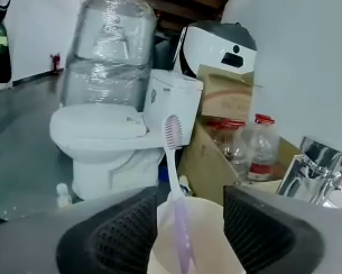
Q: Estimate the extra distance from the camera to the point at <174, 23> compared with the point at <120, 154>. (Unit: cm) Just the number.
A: 119.6
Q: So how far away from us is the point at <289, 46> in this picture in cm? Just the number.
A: 84.0
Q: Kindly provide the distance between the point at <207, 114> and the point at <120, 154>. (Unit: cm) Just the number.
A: 47.8
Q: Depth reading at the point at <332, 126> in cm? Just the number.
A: 63.0
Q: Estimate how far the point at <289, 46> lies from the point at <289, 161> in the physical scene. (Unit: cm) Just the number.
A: 74.3
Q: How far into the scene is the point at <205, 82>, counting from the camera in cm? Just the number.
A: 82.6
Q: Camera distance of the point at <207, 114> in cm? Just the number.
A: 86.2
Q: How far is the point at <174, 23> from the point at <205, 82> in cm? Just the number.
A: 175.4
